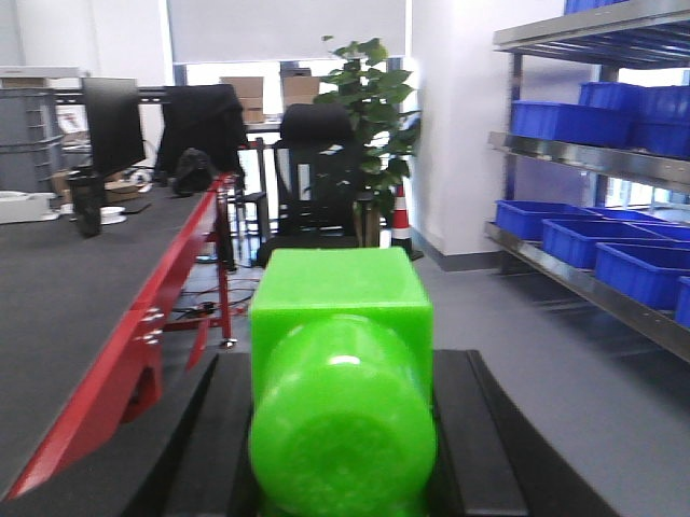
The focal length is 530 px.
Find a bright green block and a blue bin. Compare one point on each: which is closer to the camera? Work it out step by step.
Bright green block: pixel (343, 442), depth ≈ 7.8 cm
Blue bin: pixel (645, 274), depth ≈ 181.9 cm
Compare the depths: 7.8 < 181.9
Answer: bright green block
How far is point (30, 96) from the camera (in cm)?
199.7
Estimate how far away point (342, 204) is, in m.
2.675
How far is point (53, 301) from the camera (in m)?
1.076
